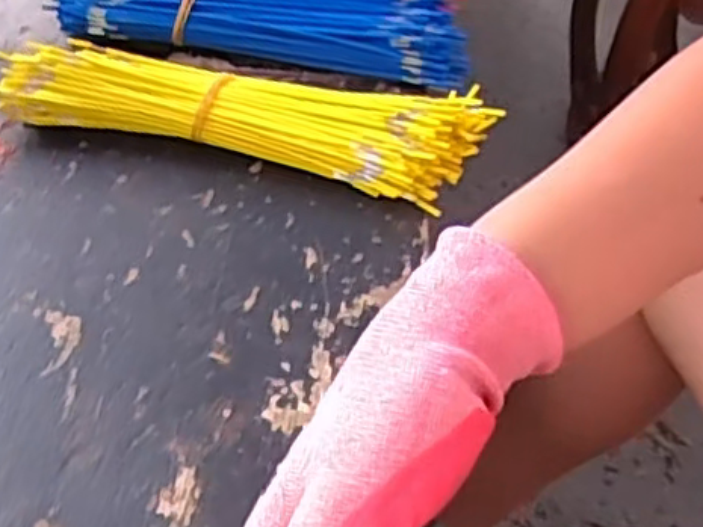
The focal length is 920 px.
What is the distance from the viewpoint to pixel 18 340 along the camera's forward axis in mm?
415

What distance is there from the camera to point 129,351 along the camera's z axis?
409 millimetres

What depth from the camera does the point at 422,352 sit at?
262 mm

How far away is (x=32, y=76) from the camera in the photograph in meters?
0.491

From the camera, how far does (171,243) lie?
45.1 cm

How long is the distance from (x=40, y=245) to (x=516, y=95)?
105.6 centimetres

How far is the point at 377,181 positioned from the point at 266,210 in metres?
0.058

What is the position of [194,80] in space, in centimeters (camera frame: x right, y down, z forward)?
(-8.7, -10.1, 49.6)

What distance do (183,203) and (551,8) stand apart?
3.882ft

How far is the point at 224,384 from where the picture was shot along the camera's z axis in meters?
0.399

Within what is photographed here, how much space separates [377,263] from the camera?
0.441 m

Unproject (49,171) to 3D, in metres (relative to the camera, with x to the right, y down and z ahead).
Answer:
(-0.164, -0.050, 0.486)

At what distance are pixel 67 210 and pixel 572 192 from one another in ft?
0.904

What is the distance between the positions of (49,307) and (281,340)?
0.111 meters

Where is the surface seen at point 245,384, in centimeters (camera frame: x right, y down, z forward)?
(-4.6, 5.1, 39.9)

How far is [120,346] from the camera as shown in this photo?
0.411 metres

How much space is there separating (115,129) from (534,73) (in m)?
1.040

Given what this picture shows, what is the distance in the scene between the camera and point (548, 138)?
1.353 meters
